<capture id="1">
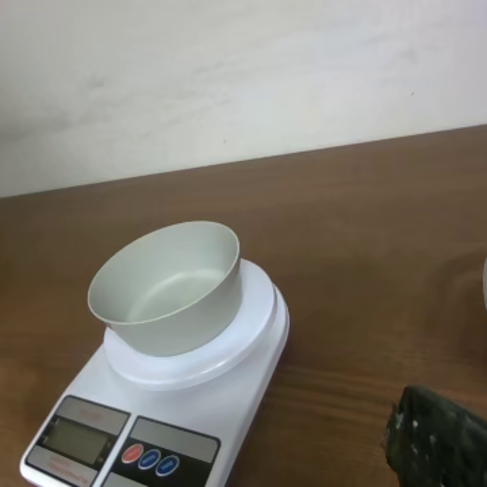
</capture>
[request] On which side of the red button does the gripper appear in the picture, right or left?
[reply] right
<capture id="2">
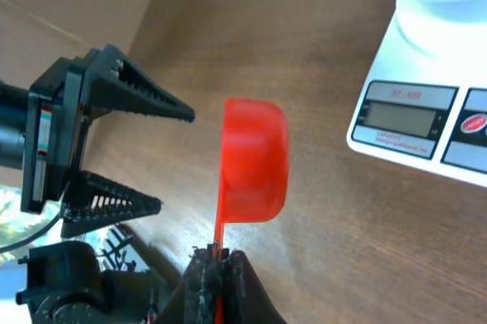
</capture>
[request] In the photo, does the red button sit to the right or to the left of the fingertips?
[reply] right
